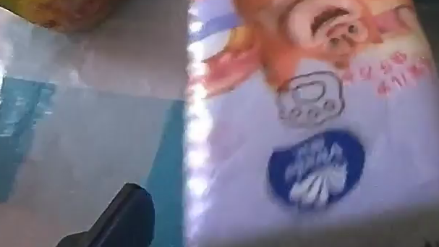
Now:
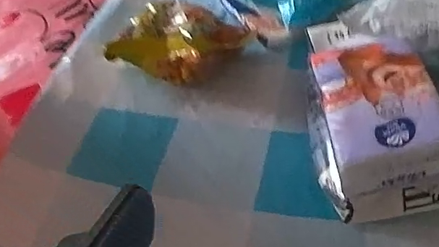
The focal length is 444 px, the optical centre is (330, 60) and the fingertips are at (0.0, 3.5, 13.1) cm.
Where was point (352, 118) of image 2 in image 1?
[226, 124]
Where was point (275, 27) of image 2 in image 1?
out of view
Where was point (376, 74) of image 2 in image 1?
[298, 18]
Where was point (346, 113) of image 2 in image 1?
[216, 111]
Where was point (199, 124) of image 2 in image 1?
[79, 92]
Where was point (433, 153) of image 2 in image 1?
[400, 231]
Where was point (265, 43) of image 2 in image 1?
out of view
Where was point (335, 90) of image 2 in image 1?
[209, 56]
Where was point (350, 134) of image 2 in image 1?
[215, 167]
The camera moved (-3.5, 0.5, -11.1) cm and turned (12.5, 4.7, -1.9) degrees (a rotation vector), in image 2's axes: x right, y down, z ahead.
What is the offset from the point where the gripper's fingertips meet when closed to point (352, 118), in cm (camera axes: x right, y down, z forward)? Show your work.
Same point in image 1: (226, 124)
Lens distortion: small
Without the rotation = (226, 124) rotated by (-12.5, -4.7, 1.9) degrees = (175, 226)
Shift in x = 175 - 352 = -177 px
Pixels from centre = 175 - 330 = -155 px
Depth = (focal length × move right - pixels from centre × move ahead) / shift = (444 × (-3.5) - (-155) × (-11.1)) / (-177) = (-1554 - 1720.5) / (-177) = -3274.5 / (-177) = 18.5 cm
Right of the camera = (x - centre x) × depth / focal length = (352 - 330) × 18.5 / 444 = 0.9 cm
Down from the camera = (y - centre y) × depth / focal length = (118 - 60) × 18.5 / 444 = 2.4 cm
Offset = (right, down, depth) - fingertips = (0.9, 2.4, 18.5) - (0.0, 3.5, 13.1) = (0.9, -1.1, 5.4) cm
Is that point where the fingertips would close? no
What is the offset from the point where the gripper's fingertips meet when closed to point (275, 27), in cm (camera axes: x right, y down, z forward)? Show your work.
Same point in image 1: out of view, so can't triangulate
Estimated depth ≈ 30.6 cm
Right of the camera = (x - centre x) × depth / focal length = (275 - 330) × 30.6 / 444 = -3.8 cm
Down from the camera = (y - centre y) × depth / focal length = (27 - 60) × 30.6 / 444 = -2.3 cm
Offset = (right, down, depth) - fingertips = (-3.8, -2.3, 30.6) - (0.0, 3.5, 13.1) = (-3.8, -5.8, 17.5) cm
Is that point where the fingertips would close? no
